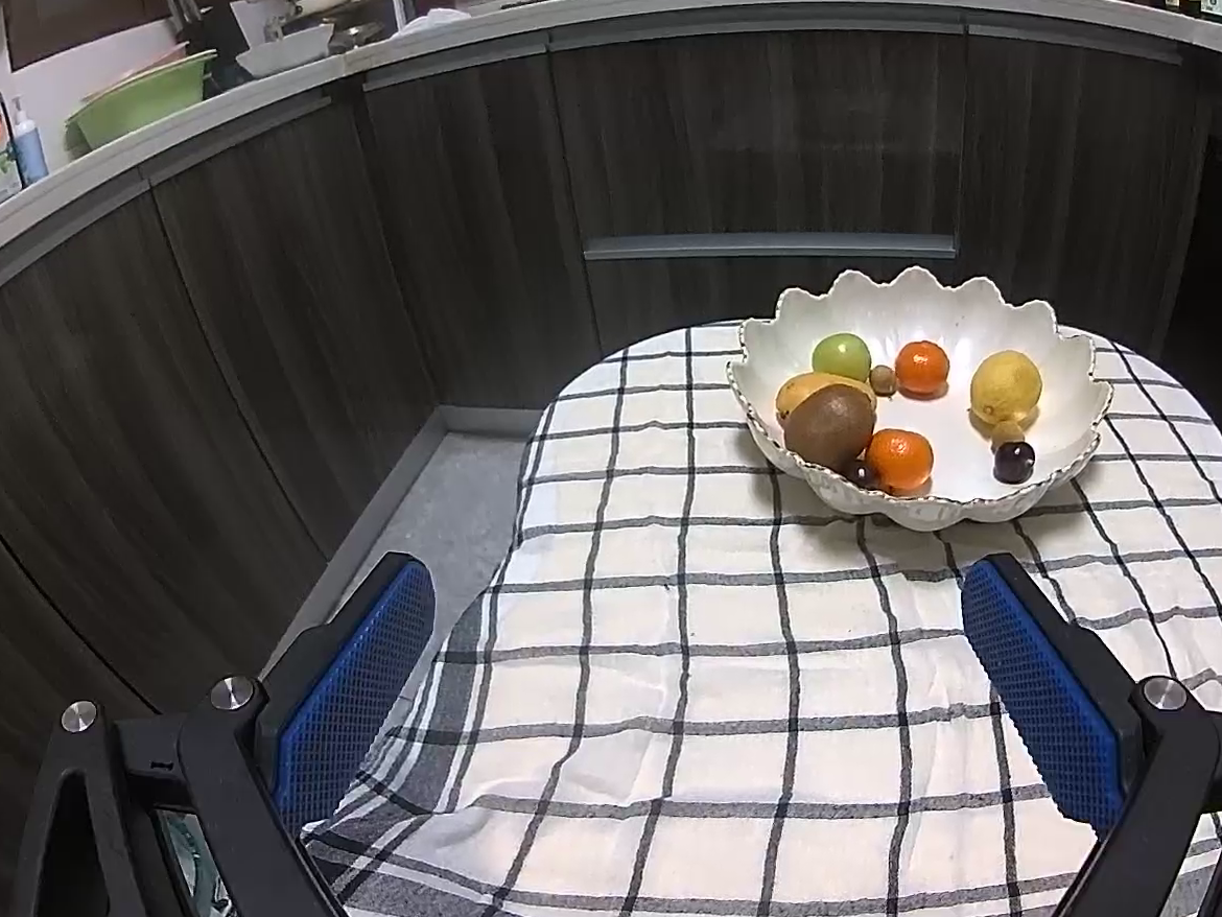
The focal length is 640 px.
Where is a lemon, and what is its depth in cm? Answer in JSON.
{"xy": [1004, 384], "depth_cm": 43.6}
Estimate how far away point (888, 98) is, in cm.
81.1
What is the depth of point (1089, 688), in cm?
6.7
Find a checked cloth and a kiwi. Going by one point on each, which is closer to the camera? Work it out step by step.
Checked cloth: at (713, 761), depth ≈ 28.2 cm
Kiwi: at (829, 431), depth ≈ 40.6 cm
Depths: 28.2 < 40.6
Closer to the camera: checked cloth
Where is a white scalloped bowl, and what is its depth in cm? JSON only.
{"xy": [968, 319], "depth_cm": 54.0}
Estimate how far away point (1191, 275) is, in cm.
78.9
